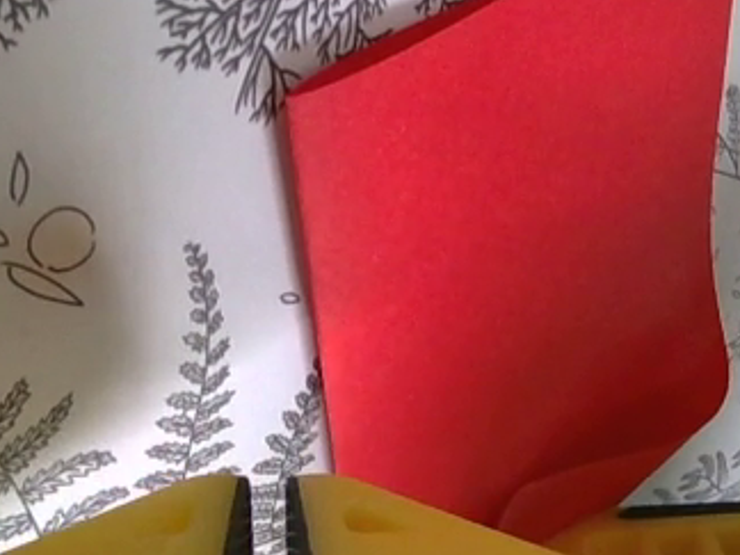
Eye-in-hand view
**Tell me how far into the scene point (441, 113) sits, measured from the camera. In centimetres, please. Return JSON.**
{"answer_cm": 11.6}

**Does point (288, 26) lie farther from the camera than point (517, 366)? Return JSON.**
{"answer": false}

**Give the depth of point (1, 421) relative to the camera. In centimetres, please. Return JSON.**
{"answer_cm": 9.1}

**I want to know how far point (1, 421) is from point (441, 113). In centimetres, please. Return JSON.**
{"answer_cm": 6.5}

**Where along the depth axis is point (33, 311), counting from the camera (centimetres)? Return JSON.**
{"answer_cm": 8.8}

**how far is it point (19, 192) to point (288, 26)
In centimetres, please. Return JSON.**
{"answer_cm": 3.4}

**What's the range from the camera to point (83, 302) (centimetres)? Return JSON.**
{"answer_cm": 9.2}

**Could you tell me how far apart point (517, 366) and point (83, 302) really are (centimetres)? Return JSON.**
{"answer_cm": 8.2}

